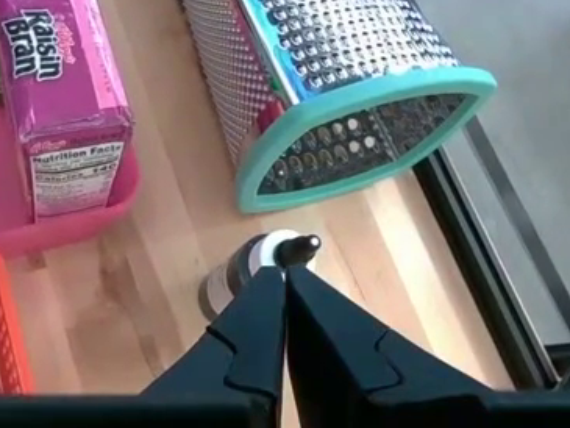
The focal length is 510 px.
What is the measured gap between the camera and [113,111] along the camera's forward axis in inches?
7.25

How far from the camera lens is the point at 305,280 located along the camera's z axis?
3.87 inches

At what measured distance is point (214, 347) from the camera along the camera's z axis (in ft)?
0.228

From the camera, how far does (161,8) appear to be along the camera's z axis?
1.180ft

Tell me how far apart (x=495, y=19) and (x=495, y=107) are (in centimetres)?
41.8

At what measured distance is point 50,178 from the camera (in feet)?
0.656

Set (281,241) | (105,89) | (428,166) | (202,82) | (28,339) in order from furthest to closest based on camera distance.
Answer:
(428,166) > (202,82) > (28,339) > (281,241) > (105,89)

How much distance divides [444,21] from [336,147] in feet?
5.709

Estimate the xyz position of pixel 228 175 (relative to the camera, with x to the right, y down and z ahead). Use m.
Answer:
(-0.038, -0.026, 0.336)

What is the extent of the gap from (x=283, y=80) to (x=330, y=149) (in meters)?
0.120

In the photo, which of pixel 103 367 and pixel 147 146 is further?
pixel 147 146

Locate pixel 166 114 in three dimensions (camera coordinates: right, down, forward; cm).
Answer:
(-7.9, -6.6, 33.3)

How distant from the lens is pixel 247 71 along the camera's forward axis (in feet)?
0.887

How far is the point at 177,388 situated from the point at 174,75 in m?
0.316

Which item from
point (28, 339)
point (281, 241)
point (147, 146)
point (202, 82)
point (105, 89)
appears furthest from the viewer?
point (202, 82)

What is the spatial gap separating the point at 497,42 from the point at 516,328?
1.863 m

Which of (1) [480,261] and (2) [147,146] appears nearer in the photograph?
(2) [147,146]

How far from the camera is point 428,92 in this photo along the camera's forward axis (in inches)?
10.27

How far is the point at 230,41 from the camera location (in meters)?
0.284

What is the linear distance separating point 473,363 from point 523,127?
67.15 inches

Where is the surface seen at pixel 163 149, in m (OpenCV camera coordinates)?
(-0.079, -0.042, 0.323)

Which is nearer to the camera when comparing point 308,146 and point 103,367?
point 103,367

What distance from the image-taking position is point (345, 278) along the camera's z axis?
34.5cm
